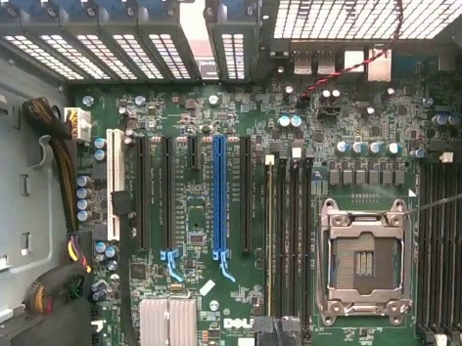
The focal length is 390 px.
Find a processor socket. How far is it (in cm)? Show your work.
Location: (364, 246)
Edges: (364, 211), (364, 315)
Span in pixels = 315 - 211 = 104 px
Actual span ≈ 8.3 cm
Depth = focal length * actual span / span in pixels = 390 * 8.3 / 104 = 31.1 cm
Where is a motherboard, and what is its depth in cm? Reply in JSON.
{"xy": [275, 195], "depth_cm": 30.8}
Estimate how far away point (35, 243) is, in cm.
26.4
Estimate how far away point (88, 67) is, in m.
0.27
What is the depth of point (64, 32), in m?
0.21
